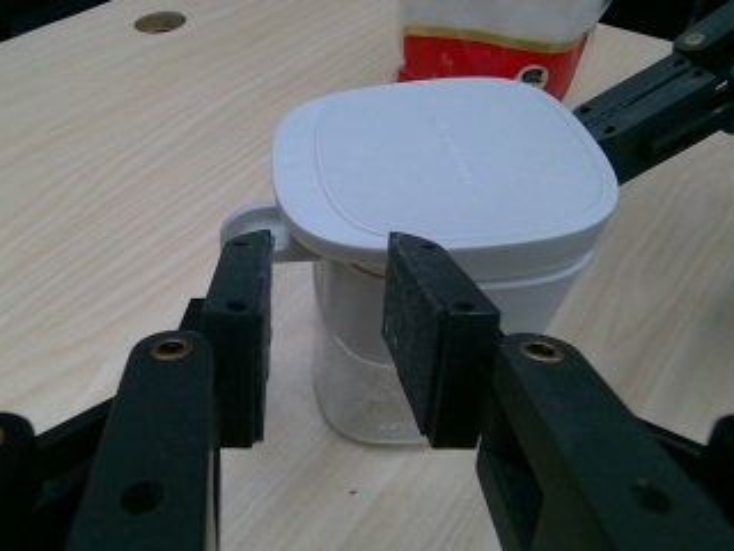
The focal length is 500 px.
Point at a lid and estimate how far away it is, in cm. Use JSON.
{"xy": [457, 161], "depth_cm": 12.4}
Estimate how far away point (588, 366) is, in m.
0.070
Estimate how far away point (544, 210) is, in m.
0.106
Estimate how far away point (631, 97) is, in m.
0.148
